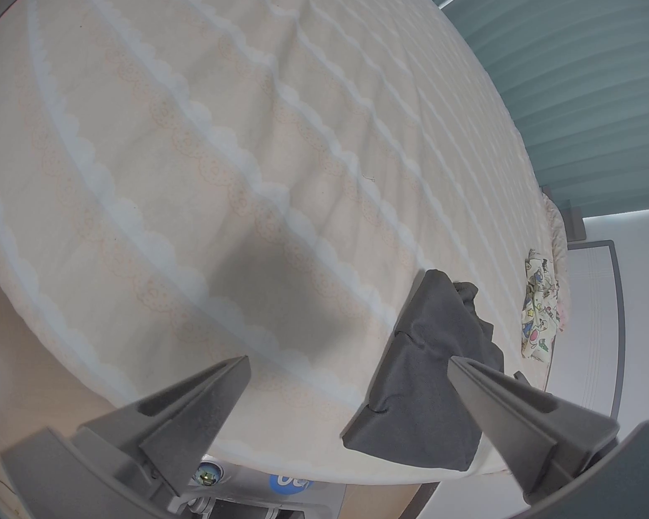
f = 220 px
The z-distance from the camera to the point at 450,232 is 250 millimeters.
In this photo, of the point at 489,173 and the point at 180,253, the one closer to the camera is the point at 180,253.
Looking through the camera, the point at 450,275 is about 243 millimeters away.
